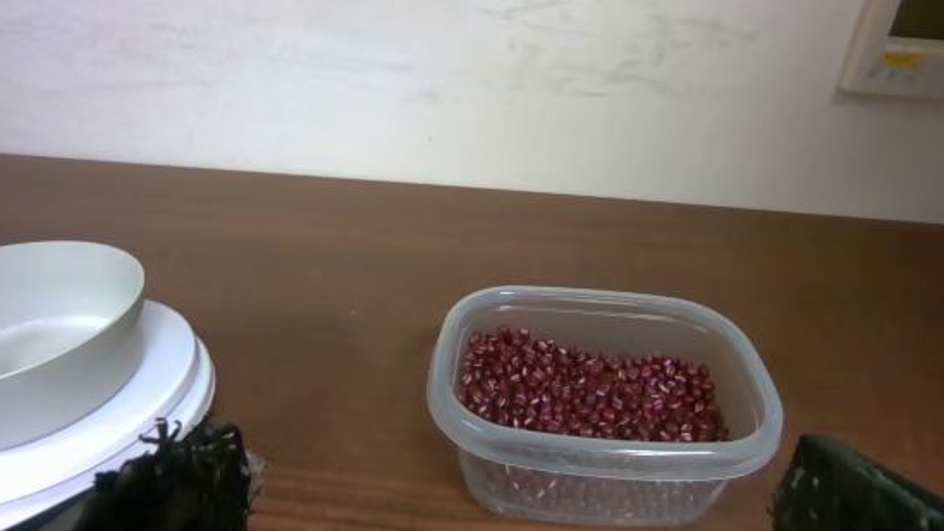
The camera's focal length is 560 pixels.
How far ahead along the tool axis is the bowl at (59,287) from the TCP?
Options: 19.3 centimetres | 28.3 centimetres | 13.1 centimetres | 9.0 centimetres
Answer:
19.3 centimetres
For alignment with the bowl at (59,287), what lateral step should the arm take?
Options: left: 25.5 centimetres | right: 25.5 centimetres
Answer:
left: 25.5 centimetres
